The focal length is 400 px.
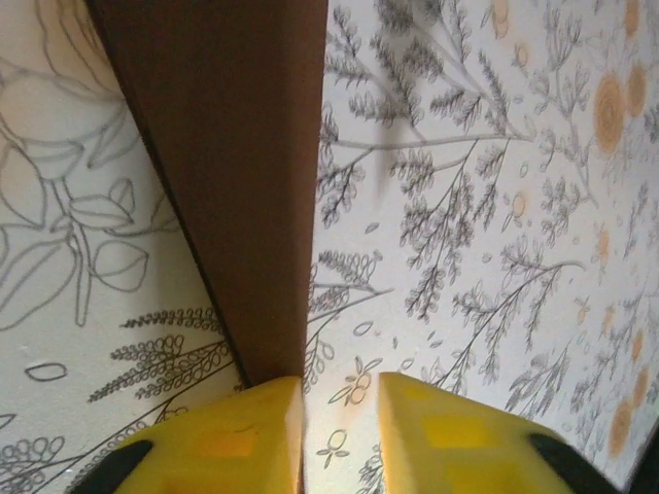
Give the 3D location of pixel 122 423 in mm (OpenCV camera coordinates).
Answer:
(-39, 33, 74)

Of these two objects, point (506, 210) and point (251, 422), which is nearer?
point (251, 422)

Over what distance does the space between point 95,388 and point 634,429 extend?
34.9 cm

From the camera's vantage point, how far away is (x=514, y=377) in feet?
0.542

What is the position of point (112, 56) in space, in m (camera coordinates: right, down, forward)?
(-0.037, -0.032, 0.067)

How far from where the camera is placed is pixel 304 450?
0.101 meters

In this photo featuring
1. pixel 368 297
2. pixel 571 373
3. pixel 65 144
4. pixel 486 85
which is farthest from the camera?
pixel 571 373

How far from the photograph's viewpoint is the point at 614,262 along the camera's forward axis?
22.5 centimetres

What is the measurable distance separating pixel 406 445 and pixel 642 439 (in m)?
0.334

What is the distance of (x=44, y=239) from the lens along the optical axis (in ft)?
0.211

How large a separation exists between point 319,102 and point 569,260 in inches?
6.10

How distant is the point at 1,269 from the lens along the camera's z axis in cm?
6.1

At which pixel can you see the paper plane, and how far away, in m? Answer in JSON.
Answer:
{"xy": [237, 175], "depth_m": 0.080}

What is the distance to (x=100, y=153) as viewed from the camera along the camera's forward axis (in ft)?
0.222

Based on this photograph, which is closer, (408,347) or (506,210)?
(408,347)

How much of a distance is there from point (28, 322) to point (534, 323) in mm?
176

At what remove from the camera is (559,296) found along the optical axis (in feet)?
0.608

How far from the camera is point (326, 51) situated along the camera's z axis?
9.4 cm
